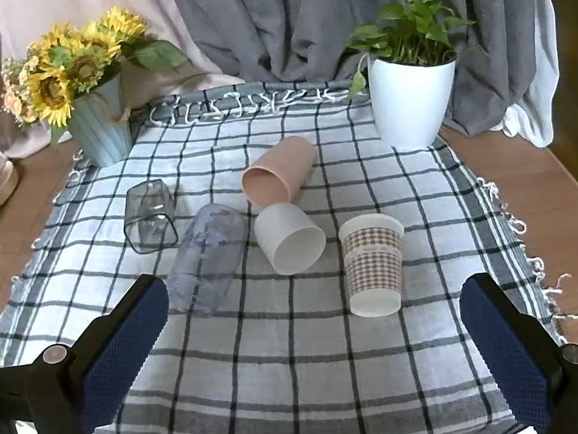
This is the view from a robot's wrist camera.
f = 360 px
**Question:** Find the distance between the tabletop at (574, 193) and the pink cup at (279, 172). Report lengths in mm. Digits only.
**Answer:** 467

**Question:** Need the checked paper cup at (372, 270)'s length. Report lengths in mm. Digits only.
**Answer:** 109

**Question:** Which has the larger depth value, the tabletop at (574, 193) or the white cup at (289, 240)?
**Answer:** tabletop

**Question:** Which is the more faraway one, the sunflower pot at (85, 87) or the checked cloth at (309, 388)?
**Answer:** sunflower pot

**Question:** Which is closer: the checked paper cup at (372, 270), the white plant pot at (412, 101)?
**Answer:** checked paper cup

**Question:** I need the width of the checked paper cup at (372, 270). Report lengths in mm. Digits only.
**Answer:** 60

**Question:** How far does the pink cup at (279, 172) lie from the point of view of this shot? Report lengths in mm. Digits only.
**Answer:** 459

